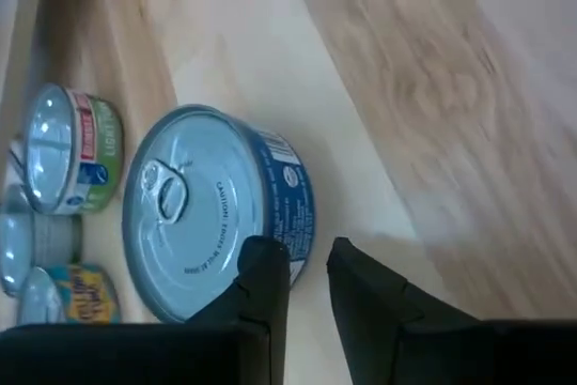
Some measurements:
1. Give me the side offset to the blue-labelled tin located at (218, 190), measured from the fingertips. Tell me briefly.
Roughly 3.0 cm left.
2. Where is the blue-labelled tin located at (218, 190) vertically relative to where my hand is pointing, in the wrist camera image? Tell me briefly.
Jog 1.6 cm up.
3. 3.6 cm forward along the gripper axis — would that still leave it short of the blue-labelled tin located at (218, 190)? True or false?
false
